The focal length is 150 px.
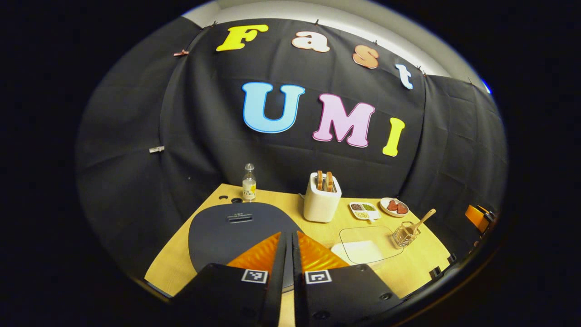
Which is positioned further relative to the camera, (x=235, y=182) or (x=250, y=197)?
(x=235, y=182)

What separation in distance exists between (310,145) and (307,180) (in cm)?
22.2

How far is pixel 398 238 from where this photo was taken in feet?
1.255

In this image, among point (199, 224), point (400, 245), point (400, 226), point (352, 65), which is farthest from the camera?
point (352, 65)

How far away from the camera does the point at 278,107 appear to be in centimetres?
68.7

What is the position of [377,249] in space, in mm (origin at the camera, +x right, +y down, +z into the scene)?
(313, 338, 369)

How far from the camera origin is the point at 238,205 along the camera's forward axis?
31.7 cm

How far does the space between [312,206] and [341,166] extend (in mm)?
386

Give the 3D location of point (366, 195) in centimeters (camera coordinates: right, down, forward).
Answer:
(51.1, 21.8, 87.6)

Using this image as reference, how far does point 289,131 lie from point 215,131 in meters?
0.406

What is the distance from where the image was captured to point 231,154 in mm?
735

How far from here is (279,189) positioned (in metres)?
0.819

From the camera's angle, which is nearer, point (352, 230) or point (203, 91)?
point (352, 230)

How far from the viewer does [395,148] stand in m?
0.781

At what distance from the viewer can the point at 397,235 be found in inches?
15.76

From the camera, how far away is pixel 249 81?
63.1 centimetres

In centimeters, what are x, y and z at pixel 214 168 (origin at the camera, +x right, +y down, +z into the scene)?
(-44.5, 1.0, 75.6)

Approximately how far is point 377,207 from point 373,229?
0.841 ft

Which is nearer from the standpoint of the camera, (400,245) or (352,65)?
(400,245)

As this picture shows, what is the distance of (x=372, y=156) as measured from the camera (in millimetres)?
797

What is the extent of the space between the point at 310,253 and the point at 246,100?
77.9 centimetres

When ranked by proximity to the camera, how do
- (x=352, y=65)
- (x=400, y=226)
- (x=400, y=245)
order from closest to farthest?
(x=400, y=245), (x=400, y=226), (x=352, y=65)

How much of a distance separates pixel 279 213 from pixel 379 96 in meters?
0.911
